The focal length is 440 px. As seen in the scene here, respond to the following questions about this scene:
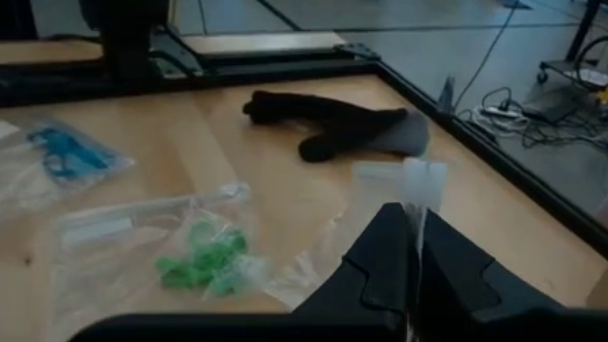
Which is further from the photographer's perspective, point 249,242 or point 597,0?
point 597,0

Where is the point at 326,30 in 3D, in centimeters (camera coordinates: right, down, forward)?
(15.8, -97.1, 300.9)

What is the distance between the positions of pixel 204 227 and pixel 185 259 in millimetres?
40

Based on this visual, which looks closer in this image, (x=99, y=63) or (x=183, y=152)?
(x=183, y=152)

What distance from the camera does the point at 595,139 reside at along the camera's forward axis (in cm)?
215.0

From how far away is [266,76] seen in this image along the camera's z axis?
2.084 feet

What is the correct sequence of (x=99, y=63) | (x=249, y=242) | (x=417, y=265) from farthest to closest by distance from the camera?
1. (x=99, y=63)
2. (x=249, y=242)
3. (x=417, y=265)

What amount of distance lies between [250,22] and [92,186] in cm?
271.0

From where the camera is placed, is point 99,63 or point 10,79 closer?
point 10,79

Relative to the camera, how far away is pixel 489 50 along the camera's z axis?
3092mm

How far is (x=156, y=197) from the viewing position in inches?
16.70

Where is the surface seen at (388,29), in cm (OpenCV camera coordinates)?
(63.7, -106.4, 321.1)

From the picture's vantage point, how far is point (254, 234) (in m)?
0.400

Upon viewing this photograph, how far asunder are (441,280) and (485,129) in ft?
7.333

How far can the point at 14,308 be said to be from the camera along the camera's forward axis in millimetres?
323

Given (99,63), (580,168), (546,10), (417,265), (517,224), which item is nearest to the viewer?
(417,265)

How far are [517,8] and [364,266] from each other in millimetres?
4926

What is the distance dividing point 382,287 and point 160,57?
1.961 ft

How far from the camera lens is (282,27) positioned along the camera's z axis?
9.589ft

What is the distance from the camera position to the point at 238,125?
539 mm

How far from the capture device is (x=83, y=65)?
0.574 m

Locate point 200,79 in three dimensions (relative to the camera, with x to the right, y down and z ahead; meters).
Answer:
(-0.135, -0.121, 0.595)

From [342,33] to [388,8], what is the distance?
34.50 inches
